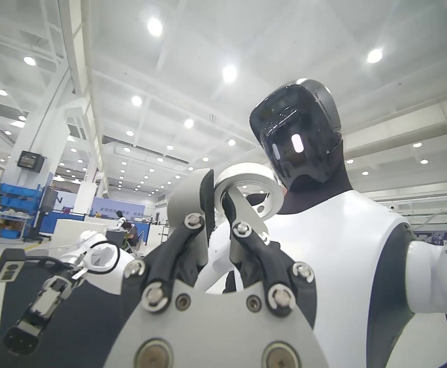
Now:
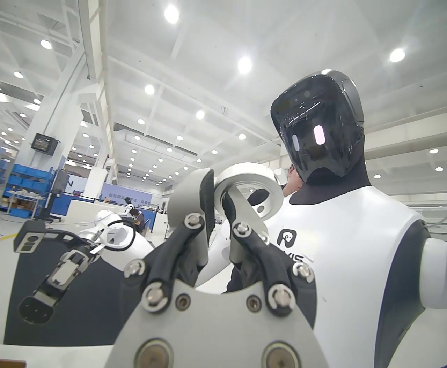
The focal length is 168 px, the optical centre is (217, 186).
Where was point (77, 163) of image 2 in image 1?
[66, 178]
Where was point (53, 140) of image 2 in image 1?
[40, 157]
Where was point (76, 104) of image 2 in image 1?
[62, 119]
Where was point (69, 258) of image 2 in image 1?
[50, 286]
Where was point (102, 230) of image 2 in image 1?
[85, 252]
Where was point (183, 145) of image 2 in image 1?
[173, 154]
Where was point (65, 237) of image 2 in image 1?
[46, 263]
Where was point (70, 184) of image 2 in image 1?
[59, 201]
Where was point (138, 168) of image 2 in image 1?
[129, 180]
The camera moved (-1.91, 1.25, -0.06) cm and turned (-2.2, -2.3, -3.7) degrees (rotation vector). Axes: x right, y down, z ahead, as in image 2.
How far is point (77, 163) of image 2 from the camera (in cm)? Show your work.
Same point in image 1: (66, 178)
Lens distortion: too large to triangulate
Depth by eye ≈ 673.3 cm
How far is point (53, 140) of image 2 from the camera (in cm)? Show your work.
Same point in image 1: (40, 157)
Lens distortion: too large to triangulate
Depth by eye ≈ 458.0 cm
